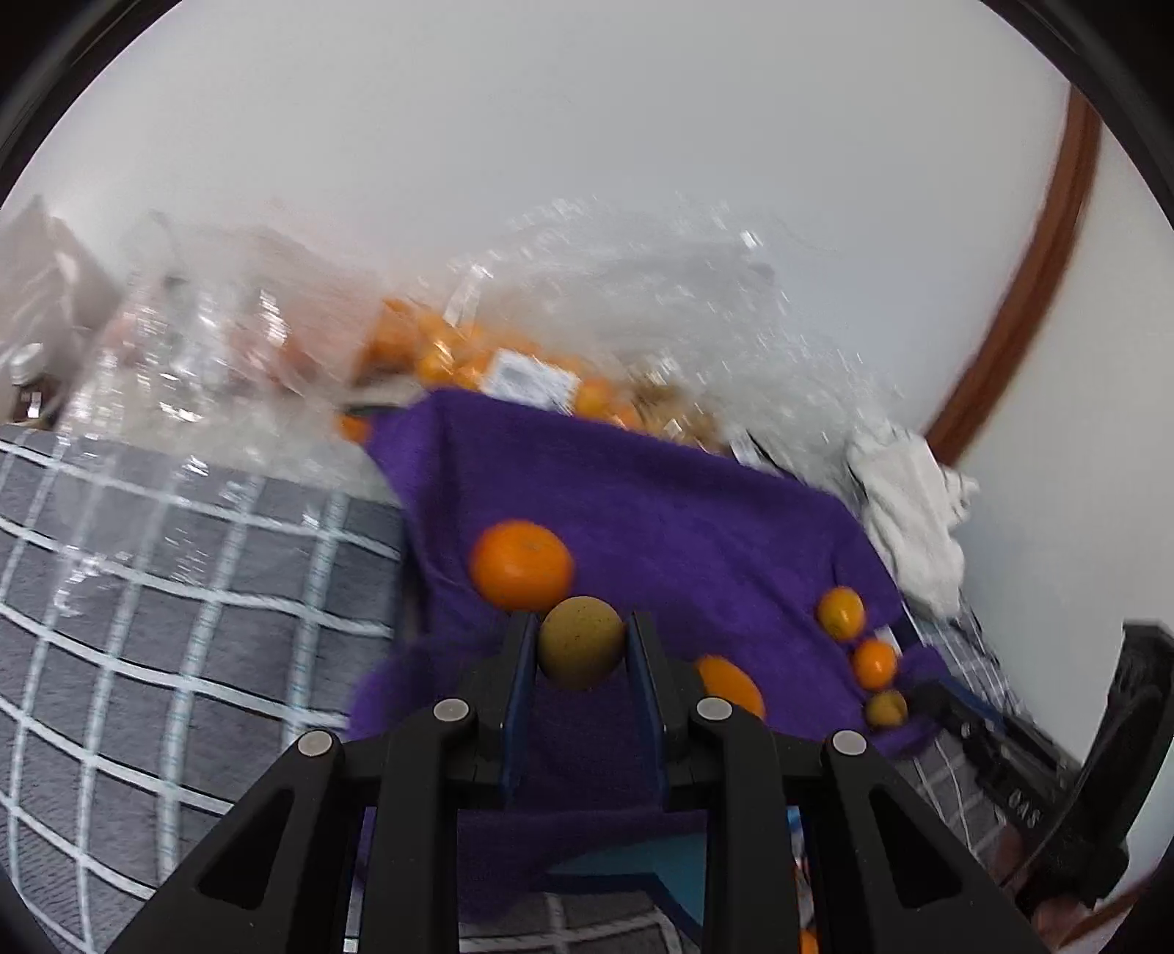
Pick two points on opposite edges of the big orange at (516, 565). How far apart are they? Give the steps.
Real span ≈ 4.3 cm
Endpoints: (469, 565), (574, 567)
Span in the image = √((574 − 469)² + (567 − 565)²) = 105 px
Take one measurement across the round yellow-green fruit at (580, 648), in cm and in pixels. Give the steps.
Real span ≈ 2.5 cm
Endpoints: (575, 690), (588, 596)
Span in the image = √((588 − 575)² + (690 − 596)²) = 95 px
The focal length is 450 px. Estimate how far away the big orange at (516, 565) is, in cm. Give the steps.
Depth = focal length × real span / span in the image = 450 × 4.3 / 105 = 18.4 cm
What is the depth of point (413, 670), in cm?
12.1
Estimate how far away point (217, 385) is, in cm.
15.9
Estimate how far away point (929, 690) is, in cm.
17.2
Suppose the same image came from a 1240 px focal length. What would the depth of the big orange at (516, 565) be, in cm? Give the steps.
Depth = focal length × real span / span in the image = 1240 × 4.3 / 105 = 50.8 cm
